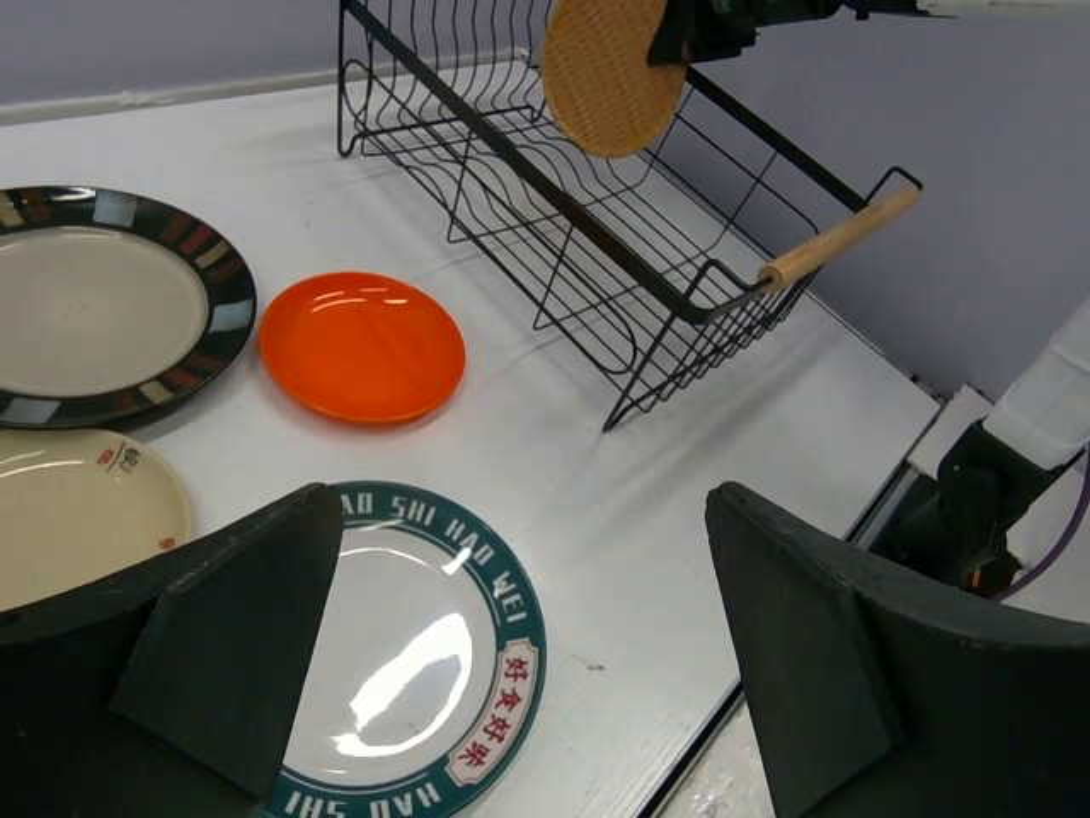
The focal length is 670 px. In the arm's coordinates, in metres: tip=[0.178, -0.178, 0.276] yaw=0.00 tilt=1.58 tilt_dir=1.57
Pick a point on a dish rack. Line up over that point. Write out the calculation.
Dish rack: pixel (634, 259)
Where the gripper would land: (384, 760)
Error right in the image ≈ 0.105 m
Error up in the image ≈ 0.279 m
Image right, in the arm's axes = (cos(yaw), sin(yaw)) = (cos(0.00), sin(0.00)) = (1.000, 0.000)
Image up, in the arm's axes = (-sin(yaw), cos(yaw)) = (0.000, 1.000)
Move = error right × image right + error up × image up = 0.105 × (1.000, 0.000) + 0.279 × (0.000, 1.000) = (0.105, 0.279) m
New position = tip + move = (0.178, -0.178) + (0.105, 0.279) = (0.283, 0.101) m
Length of the move = √(0.105² + 0.279²) = 0.298 m
Lined up already (within 0.02 m)? 0.298 ≥ 0.02, so no
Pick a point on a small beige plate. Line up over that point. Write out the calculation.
Small beige plate: pixel (92, 503)
Where the gripper would land: (384, 760)
Error right in the image ≈ -0.184 m
Error up in the image ≈ 0.121 m
Image right, in the arm's axes = (cos(yaw), sin(yaw)) = (cos(0.00), sin(0.00)) = (1.000, 0.000)
Image up, in the arm's axes = (-sin(yaw), cos(yaw)) = (0.000, 1.000)
Move = error right × image right + error up × image up = -0.184 × (1.000, 0.000) + 0.121 × (0.000, 1.000) = (-0.184, 0.121) m
New position = tip + move = (0.178, -0.178) + (-0.184, 0.121) = (-0.006, -0.057) m
Length of the move = √((-0.184)² + 0.121²) = 0.220 m
Lined up already (within 0.02 m)? 0.220 ≥ 0.02, so no
